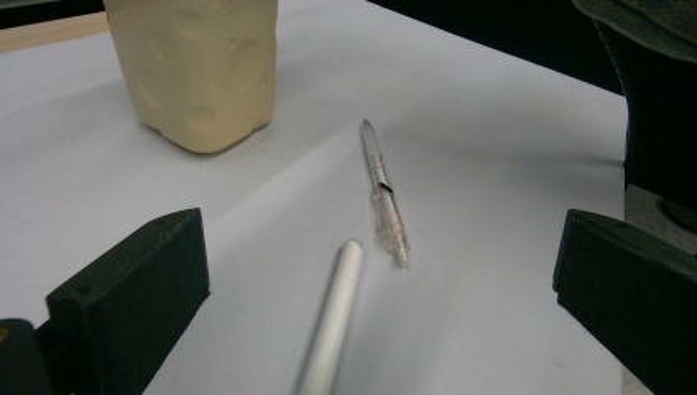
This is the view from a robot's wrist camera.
Find the real distance, not the image one, between the point at <589, 292> and the point at <443, 209>. (in cm) 19.3
In this image, which is closer: the point at <443, 209> or the point at <544, 181>? point at <443, 209>
What's the distance to the point at <464, 329> from the camera position? (in cm) 19.8
Give me the depth of the point at <35, 219>. (in cm) 19.9
Tell me whether the point at <487, 343> is closer to the camera than the point at <551, 181>. Return a boolean. True
Can you tell how far the point at <589, 292> is from the camera? (in cm) 7.3
